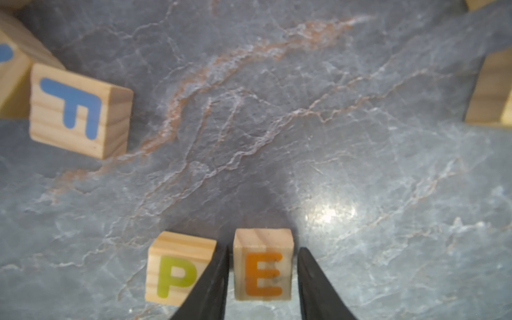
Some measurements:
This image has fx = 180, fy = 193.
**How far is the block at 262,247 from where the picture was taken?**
Approximately 87 mm

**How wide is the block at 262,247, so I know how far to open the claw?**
Approximately 28 mm

